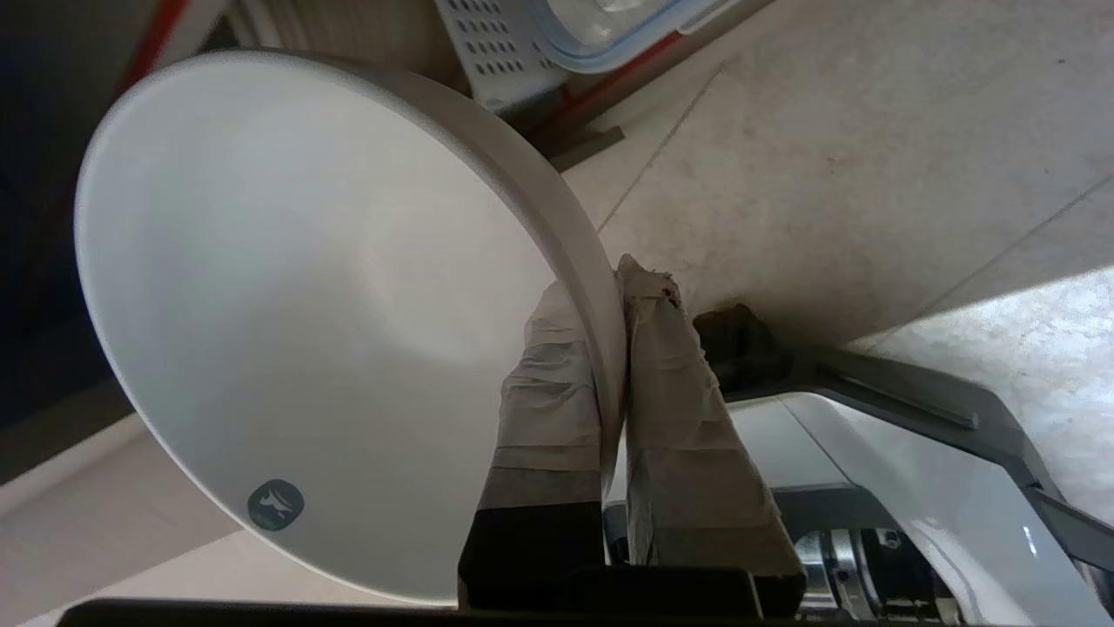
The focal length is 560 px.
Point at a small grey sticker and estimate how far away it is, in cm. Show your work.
Position in the image: (276, 503)
Edge pixels: (258, 488), (291, 521)
Size in pixels = √((291 - 258)² + (521 - 488)²) = 47 px
Actual size ≈ 1.1 cm
Depth = focal length · actual size / size in pixels = 560 · 1.1 / 47 = 13.1 cm
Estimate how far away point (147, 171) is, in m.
0.102
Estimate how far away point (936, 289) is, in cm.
58.3
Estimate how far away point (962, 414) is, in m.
0.434
